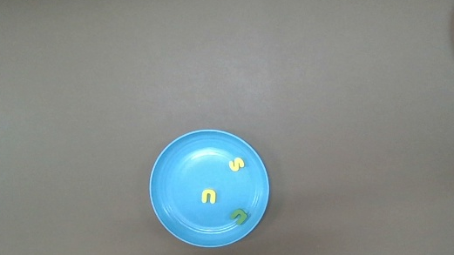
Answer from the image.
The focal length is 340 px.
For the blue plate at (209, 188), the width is 19.7 centimetres.
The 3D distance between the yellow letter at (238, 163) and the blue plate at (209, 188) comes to 6.6 centimetres.
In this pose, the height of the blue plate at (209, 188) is 1.8 centimetres.
